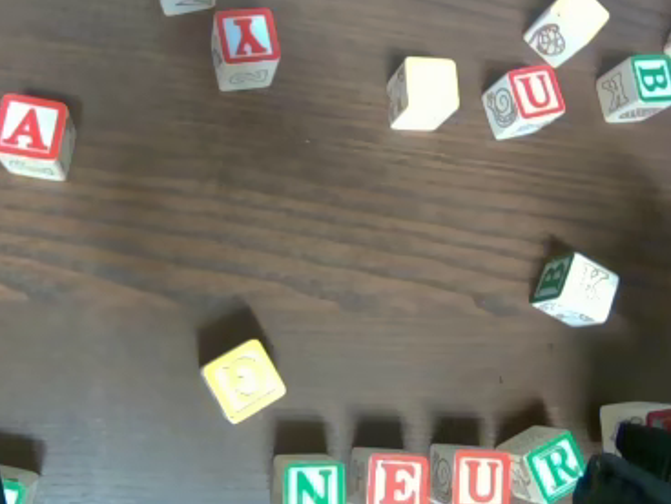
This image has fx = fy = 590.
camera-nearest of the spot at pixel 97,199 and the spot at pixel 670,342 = spot at pixel 97,199
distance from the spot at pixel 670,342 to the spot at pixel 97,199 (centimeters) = 34.8
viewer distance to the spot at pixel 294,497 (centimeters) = 27.0
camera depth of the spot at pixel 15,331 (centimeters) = 27.7
